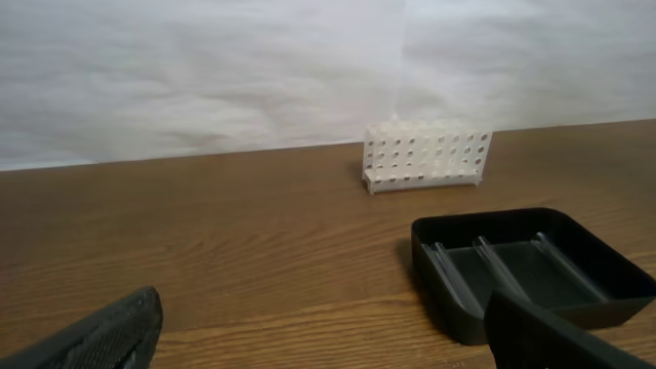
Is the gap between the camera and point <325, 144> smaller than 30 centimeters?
No.
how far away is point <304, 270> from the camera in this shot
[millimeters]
356 millimeters from the camera.
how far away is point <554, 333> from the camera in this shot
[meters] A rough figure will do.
It's roughly 0.07 meters from the lens.
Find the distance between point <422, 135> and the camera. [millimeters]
Close to 468 millimeters.
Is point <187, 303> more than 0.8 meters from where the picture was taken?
No.
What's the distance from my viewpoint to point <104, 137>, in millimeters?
Maybe 569 millimeters.
